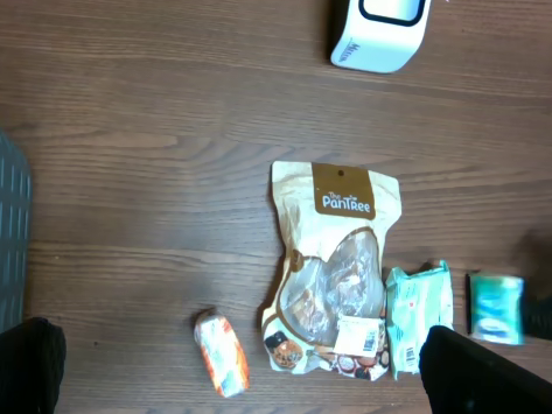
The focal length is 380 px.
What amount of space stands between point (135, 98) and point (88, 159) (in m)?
0.084

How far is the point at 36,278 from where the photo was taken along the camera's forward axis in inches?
14.09

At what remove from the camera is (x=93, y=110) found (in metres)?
0.389

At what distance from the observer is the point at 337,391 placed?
1.386 feet

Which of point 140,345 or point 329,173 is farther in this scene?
point 329,173

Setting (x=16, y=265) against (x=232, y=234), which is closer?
(x=16, y=265)

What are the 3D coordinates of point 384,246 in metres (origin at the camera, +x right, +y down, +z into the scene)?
(0.124, 0.046, 0.453)

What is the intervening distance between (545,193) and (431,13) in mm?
273

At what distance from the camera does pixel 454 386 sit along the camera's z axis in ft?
0.284

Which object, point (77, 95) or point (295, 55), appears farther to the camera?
point (295, 55)

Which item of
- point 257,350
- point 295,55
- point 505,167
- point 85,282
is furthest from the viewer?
point 505,167

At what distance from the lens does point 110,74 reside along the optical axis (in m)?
0.397

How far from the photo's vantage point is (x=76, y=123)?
1.255 feet

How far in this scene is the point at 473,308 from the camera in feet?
1.501

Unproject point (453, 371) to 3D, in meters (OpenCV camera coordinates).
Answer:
(0.039, 0.036, 0.087)

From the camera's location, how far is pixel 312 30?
1.511 feet

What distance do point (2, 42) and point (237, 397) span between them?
451mm

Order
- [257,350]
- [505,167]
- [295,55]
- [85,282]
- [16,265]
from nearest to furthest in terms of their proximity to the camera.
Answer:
[16,265] → [85,282] → [257,350] → [295,55] → [505,167]

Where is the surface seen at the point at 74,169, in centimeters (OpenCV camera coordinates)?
(-21.1, -3.9, 37.7)

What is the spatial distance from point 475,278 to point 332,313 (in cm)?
19.1

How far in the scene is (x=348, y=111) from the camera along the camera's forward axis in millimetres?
461

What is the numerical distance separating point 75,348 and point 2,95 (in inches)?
10.72

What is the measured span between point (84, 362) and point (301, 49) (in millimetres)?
419
